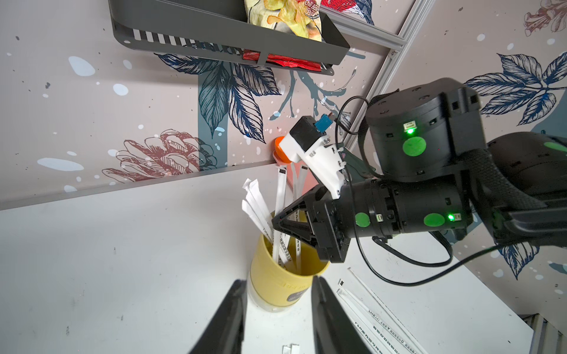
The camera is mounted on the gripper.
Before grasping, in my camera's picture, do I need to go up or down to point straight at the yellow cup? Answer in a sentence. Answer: Shift down, then it points at the yellow cup.
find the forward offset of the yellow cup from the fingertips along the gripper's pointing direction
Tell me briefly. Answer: Around 5.2 inches to go.
